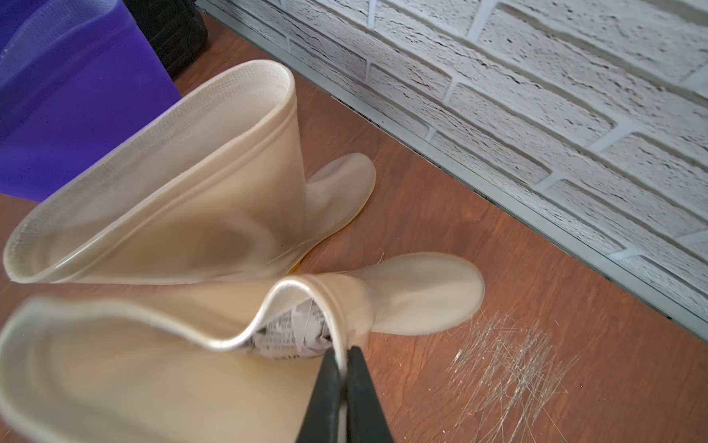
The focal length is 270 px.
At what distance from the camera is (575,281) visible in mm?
385

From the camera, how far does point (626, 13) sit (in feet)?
0.638

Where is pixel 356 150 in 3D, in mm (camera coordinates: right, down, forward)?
(3, -107, 431)

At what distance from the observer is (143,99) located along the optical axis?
231mm

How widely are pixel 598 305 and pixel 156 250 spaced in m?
0.508

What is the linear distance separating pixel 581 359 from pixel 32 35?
0.621 meters

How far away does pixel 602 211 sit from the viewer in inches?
13.83

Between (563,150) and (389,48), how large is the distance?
0.239 meters

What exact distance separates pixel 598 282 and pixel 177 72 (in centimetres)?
73.9

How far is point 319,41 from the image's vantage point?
42.2 cm

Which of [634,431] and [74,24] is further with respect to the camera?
[634,431]

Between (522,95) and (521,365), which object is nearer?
(522,95)

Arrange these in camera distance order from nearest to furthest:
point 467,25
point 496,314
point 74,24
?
1. point 74,24
2. point 467,25
3. point 496,314

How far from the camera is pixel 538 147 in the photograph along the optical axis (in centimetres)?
32.8

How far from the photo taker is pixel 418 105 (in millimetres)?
396

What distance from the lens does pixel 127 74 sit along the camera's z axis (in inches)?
8.25

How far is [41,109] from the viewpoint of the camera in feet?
0.594

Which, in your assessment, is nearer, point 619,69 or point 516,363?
point 619,69

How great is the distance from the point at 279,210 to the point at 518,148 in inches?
11.94

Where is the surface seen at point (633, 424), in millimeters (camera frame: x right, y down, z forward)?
(332, 224, 344)

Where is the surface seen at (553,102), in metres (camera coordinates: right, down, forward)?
(0.200, -0.112, 0.274)

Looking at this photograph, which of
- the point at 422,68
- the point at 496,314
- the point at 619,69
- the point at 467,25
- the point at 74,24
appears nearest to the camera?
the point at 74,24

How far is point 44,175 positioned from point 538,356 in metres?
0.548
